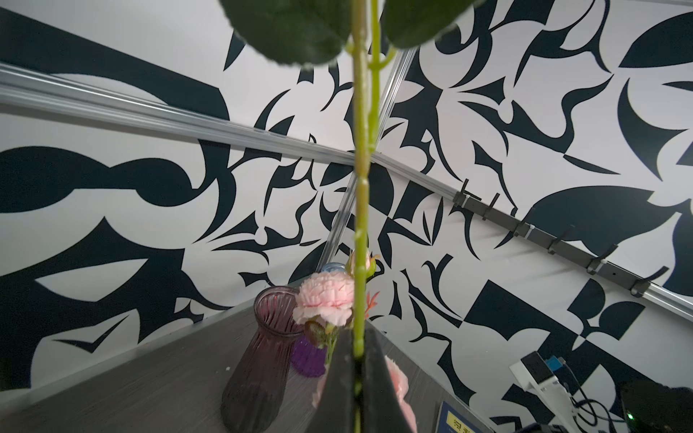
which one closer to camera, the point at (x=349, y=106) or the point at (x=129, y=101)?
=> The point at (x=129, y=101).
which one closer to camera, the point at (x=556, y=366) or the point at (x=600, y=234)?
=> The point at (x=556, y=366).
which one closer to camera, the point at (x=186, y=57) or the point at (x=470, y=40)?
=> The point at (x=186, y=57).
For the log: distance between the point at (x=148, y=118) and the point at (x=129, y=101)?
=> Approx. 26 mm.
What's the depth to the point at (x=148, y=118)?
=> Approx. 315 mm.
